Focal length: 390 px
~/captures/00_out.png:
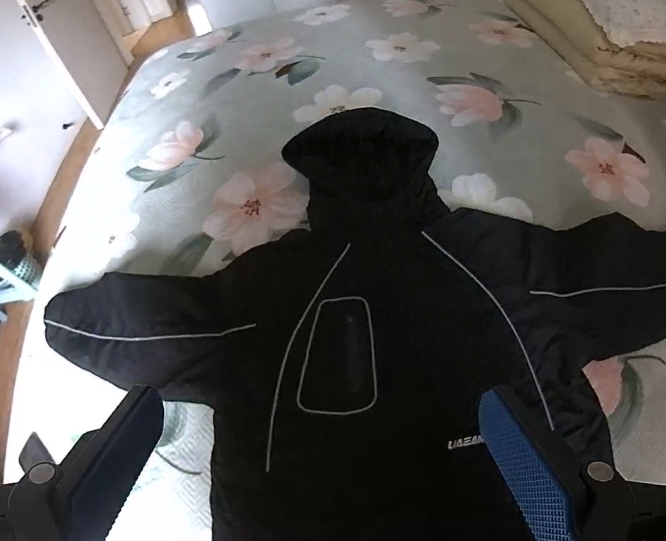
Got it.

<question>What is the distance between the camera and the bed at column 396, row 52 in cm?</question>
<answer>Approximately 98.2cm.</answer>
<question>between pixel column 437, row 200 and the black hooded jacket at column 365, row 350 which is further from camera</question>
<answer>Pixel column 437, row 200, it's more distant.</answer>
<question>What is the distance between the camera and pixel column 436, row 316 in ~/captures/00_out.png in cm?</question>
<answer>About 55.9cm.</answer>
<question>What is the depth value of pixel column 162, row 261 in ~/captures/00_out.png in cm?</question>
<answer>Approximately 71.5cm.</answer>
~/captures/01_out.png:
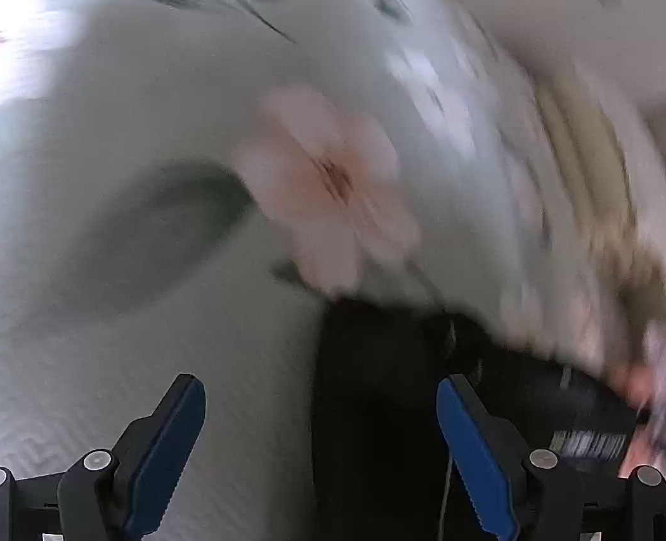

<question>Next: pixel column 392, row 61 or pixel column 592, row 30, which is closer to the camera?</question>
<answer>Should be pixel column 392, row 61.</answer>
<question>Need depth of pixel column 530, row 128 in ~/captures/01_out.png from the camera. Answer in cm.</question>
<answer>98.0cm from the camera.</answer>
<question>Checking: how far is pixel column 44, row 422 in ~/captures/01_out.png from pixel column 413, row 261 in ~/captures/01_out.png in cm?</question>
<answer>Estimated: 36.4cm.</answer>
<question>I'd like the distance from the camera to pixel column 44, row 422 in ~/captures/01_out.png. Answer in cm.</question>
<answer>16.1cm or so.</answer>
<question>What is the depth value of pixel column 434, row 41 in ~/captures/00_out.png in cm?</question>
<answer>99.9cm or so.</answer>
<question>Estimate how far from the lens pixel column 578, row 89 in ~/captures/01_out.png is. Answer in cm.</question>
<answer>It's roughly 106.0cm from the lens.</answer>
